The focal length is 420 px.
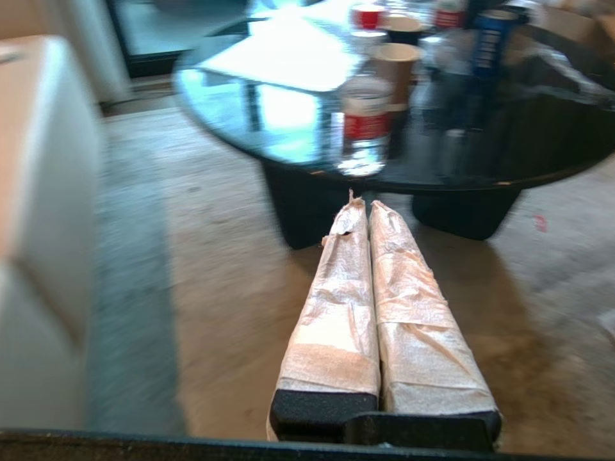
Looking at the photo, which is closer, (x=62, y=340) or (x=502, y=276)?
(x=62, y=340)

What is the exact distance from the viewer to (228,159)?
1450 mm

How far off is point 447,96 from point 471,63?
12.5cm

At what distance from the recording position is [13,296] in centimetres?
49.5

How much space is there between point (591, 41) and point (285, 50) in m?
1.327

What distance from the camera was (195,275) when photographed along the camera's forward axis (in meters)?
1.057

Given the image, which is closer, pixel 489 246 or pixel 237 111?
pixel 237 111

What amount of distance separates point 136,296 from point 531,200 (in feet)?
3.762

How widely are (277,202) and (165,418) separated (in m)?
0.503

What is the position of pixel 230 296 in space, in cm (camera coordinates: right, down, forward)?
(-18.3, 16.0, 100.5)

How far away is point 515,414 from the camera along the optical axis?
0.775 metres

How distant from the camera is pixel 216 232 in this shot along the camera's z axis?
3.847 ft

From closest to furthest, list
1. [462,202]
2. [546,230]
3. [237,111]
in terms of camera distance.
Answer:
[237,111] < [462,202] < [546,230]

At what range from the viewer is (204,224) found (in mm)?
1202

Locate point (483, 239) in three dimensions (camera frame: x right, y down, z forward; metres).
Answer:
(0.485, 0.027, 1.122)

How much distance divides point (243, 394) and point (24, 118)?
0.638 meters

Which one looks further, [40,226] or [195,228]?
[195,228]

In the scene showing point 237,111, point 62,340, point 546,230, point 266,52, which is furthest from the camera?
point 546,230

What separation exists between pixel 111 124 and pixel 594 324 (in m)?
1.717

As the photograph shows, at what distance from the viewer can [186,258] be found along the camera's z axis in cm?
110.3

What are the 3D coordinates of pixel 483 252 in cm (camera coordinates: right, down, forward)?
(47.1, 6.0, 109.2)

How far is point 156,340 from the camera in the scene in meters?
0.919

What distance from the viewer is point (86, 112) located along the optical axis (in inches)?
40.99
